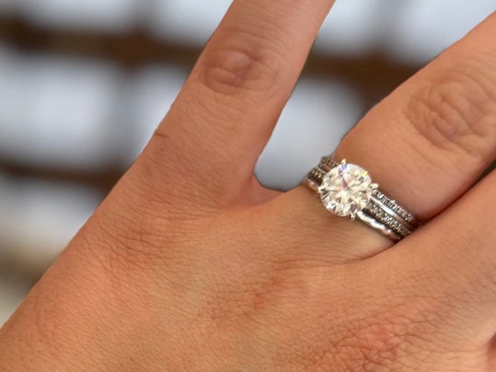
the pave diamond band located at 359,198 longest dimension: 1.9 cm.
